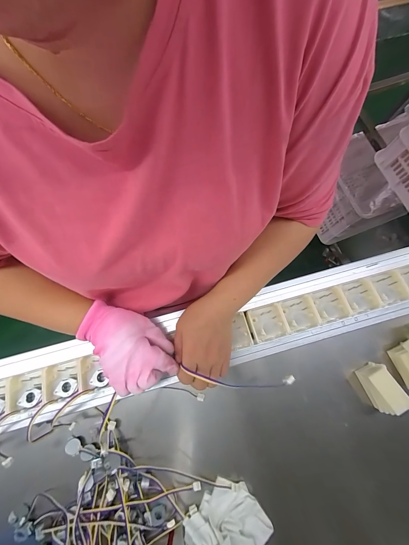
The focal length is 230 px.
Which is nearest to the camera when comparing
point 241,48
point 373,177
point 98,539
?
point 241,48

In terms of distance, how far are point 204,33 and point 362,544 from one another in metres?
2.395

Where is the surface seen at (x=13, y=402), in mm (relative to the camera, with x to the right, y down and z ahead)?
(-271, 185, 329)

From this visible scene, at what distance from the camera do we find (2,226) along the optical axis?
19.2 centimetres

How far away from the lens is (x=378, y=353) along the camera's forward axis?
1.606 feet

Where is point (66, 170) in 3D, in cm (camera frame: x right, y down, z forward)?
(-10.3, -7.6, 17.4)

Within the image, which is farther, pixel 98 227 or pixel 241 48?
pixel 98 227

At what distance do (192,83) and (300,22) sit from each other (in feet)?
0.235

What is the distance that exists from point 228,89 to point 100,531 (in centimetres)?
62.6

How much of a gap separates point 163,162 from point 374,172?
158.4 centimetres

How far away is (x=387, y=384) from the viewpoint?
0.415m

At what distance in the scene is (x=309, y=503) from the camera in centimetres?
150.8

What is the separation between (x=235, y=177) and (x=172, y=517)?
0.557 metres

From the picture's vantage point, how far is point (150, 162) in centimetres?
18.1

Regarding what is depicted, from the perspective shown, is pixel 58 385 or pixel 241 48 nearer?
pixel 241 48

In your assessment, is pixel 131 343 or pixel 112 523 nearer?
pixel 131 343

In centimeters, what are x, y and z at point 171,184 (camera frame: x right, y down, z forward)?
(-2.8, -7.3, 19.4)

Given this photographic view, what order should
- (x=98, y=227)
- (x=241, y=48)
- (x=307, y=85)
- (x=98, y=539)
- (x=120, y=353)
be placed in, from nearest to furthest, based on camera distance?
1. (x=241, y=48)
2. (x=307, y=85)
3. (x=98, y=227)
4. (x=120, y=353)
5. (x=98, y=539)

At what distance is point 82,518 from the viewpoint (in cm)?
38.5

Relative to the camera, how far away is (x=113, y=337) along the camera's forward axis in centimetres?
28.9

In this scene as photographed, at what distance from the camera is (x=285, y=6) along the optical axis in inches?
5.30

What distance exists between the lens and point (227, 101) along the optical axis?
161 millimetres

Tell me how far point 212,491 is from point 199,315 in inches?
13.77
